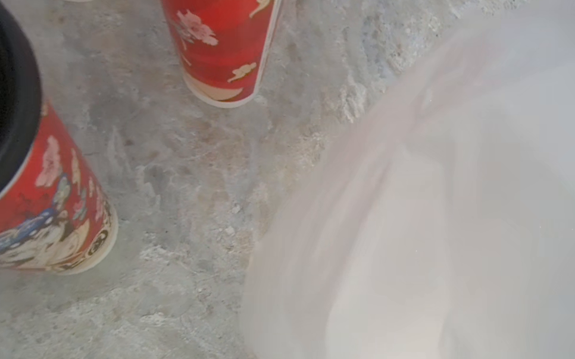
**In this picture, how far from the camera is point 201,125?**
About 31.5 centimetres.

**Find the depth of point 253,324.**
About 27.9 centimetres.

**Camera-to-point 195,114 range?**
About 31.7 centimetres.

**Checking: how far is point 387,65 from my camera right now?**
About 35.3 centimetres.

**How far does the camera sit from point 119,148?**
About 30.3 centimetres.

